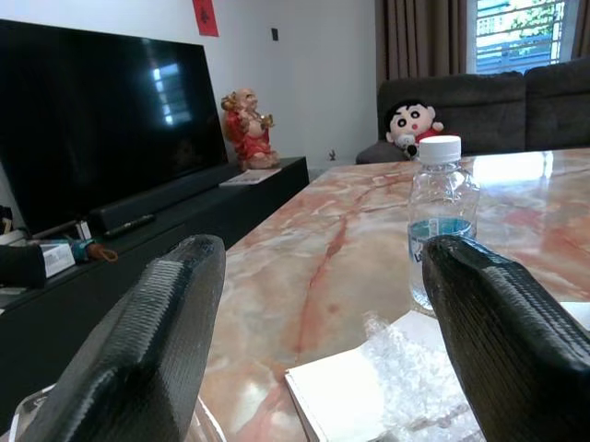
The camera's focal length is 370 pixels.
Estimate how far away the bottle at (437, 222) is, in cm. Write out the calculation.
Physical span ≈ 4.8 cm
Edges: (409, 222), (476, 224)
Span in pixels = √((476 - 409)² + (224 - 222)²) = 67 px
Distance = focal length · physical span / span in pixels = 370 · 4.8 / 67 = 26.5 cm
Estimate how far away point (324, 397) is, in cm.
21.4
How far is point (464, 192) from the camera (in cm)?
26.9
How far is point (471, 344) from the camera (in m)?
0.075
